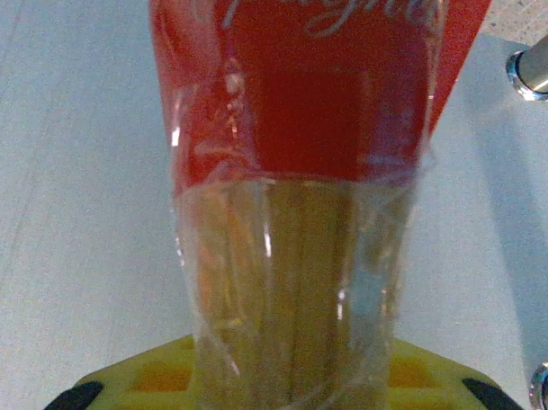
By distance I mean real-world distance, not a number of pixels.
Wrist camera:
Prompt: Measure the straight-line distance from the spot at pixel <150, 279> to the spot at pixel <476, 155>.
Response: 0.155 metres.

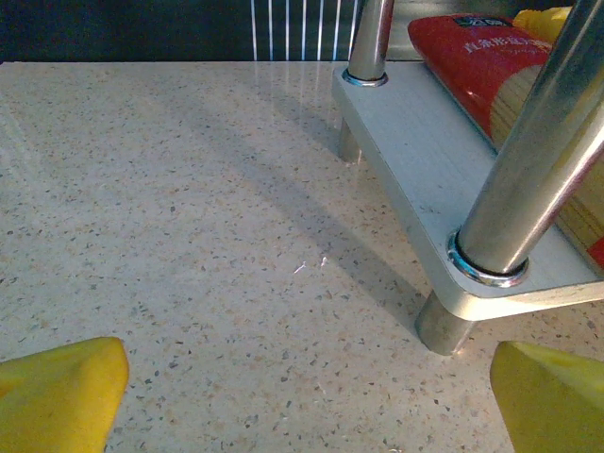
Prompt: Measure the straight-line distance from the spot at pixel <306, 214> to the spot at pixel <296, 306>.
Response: 0.071 metres.

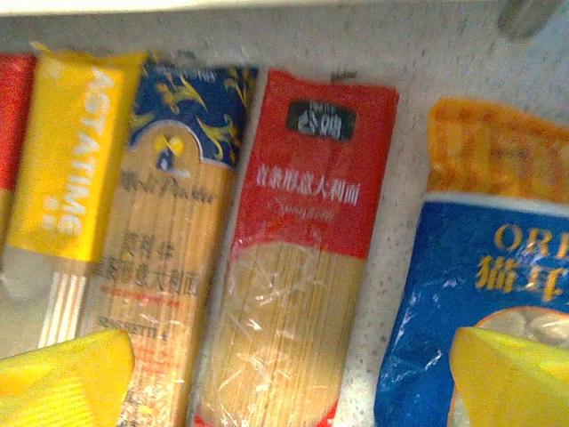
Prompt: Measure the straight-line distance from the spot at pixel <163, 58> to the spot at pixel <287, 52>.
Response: 0.090 metres.

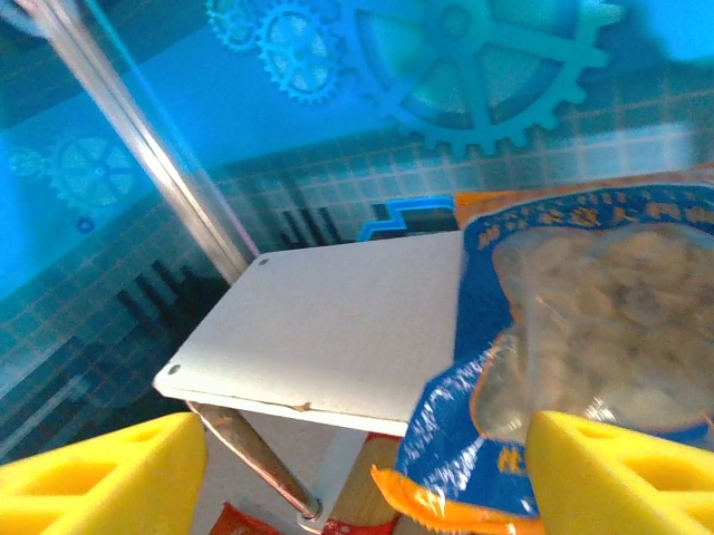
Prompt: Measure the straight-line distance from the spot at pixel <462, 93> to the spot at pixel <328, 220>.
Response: 0.316 metres.

